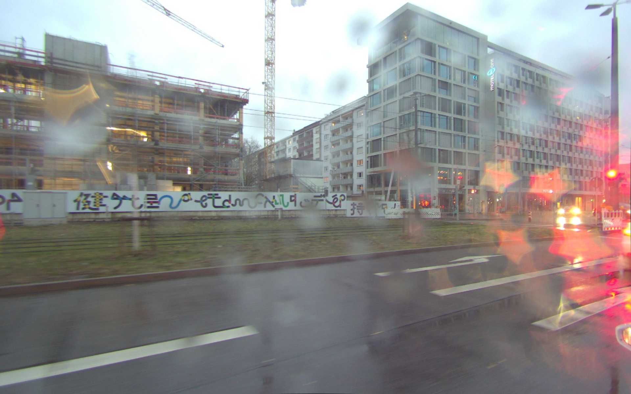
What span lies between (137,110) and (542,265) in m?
10.4

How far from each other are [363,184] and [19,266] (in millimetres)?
72766

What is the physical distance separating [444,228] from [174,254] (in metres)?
14.0

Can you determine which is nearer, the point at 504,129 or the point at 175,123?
the point at 175,123

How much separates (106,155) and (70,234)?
30.0m

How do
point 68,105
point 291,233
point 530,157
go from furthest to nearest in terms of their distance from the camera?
point 530,157 → point 68,105 → point 291,233

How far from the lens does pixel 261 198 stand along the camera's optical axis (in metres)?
37.7

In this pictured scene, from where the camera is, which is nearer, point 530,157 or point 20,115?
point 20,115

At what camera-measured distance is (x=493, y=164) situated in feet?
213

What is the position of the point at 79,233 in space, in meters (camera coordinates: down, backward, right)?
(1.53, -15.22, -11.23)

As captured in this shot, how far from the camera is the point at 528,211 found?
26290 millimetres

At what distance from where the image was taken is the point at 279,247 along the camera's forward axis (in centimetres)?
987

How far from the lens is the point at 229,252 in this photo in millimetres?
8628

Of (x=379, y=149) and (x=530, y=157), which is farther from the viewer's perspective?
(x=530, y=157)

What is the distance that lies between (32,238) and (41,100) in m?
31.3

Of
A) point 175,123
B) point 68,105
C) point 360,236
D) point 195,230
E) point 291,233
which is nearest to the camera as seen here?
point 360,236

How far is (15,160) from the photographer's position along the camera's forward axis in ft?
123

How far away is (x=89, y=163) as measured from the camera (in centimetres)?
3721

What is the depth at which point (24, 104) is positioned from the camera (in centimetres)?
3613

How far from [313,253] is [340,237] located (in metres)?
5.48

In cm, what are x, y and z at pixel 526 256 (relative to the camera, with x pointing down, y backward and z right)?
(143, -841, 542)

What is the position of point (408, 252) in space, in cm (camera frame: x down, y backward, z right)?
(141, -889, 248)

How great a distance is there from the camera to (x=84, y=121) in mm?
36082
